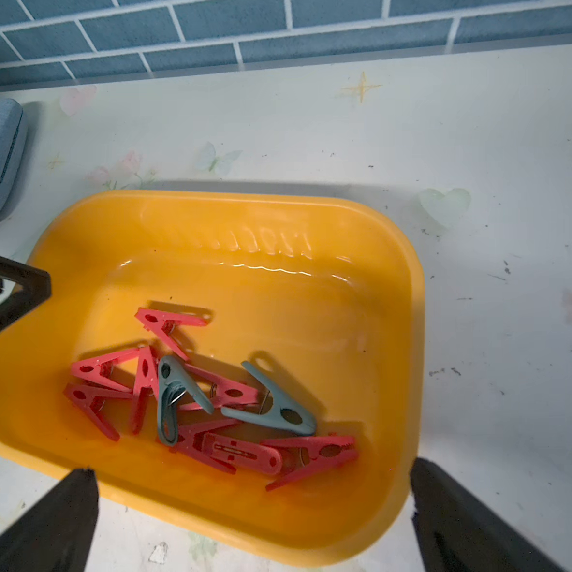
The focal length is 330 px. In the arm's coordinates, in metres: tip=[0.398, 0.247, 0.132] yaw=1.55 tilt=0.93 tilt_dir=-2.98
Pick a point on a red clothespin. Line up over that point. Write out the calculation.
Red clothespin: at (322, 446)
Spot straight below the gripper: (291, 470)
Offset right in the image ≈ 0.019 m
Offset up in the image ≈ 0.012 m
Image right, in the arm's axes = (cos(yaw), sin(yaw)) = (cos(1.55), sin(1.55)) = (0.021, 1.000)
Image up, in the arm's axes = (-sin(yaw), cos(yaw)) = (-1.000, 0.021)
Move = offset right × image right + offset up × image up = 0.019 × (0.021, 1.000) + 0.012 × (-1.000, 0.021) = (-0.012, 0.019) m
Goal = tip + move = (0.398, 0.247) + (-0.012, 0.019) = (0.386, 0.266) m
Distance to move = √((-0.012)² + 0.019²) = 0.022 m
Lined up to begin with (within 0.02 m)? 0.022 ≥ 0.02, so no
